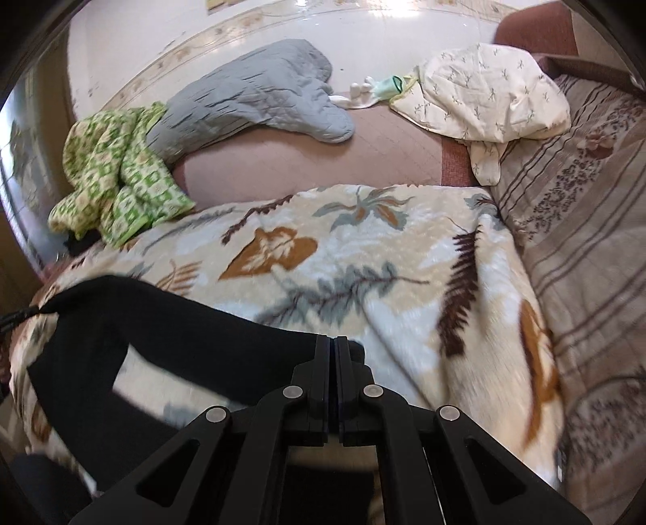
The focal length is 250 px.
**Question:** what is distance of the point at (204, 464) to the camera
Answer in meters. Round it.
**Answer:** 0.04 meters

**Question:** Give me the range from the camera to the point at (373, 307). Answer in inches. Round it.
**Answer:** 9 inches

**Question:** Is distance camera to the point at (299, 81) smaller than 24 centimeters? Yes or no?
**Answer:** no

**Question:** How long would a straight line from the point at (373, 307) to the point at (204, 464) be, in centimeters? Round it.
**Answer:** 20 centimeters

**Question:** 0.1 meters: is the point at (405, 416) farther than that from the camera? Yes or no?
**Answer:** no

